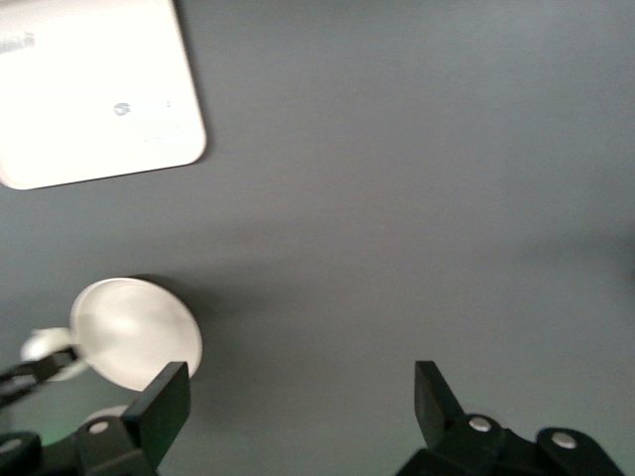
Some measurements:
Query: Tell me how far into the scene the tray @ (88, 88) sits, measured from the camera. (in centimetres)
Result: The depth is 48.0 centimetres.
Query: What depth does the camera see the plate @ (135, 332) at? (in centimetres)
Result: Its depth is about 59.5 centimetres.
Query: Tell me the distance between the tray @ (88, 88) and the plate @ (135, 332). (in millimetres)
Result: They're about 355 millimetres apart.
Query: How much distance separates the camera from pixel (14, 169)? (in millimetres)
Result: Somewhere near 527 millimetres.
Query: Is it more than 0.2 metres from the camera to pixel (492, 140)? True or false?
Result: true
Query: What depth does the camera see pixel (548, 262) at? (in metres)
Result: 0.498 metres, roughly.
